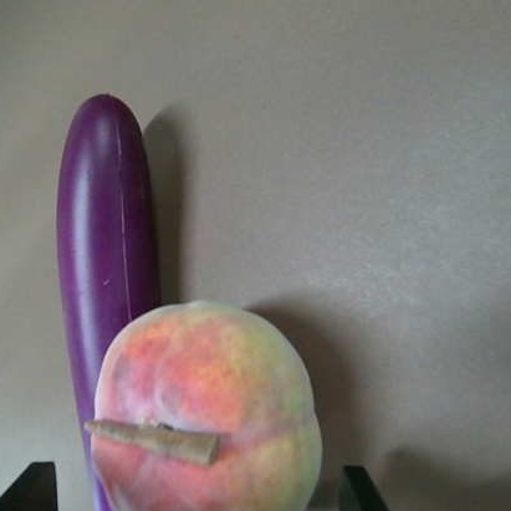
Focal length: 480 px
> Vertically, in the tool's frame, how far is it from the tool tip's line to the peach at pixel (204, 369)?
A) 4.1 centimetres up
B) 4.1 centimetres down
A
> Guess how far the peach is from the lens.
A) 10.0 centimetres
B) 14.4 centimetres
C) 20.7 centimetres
B
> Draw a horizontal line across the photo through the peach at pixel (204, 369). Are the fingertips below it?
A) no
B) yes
B
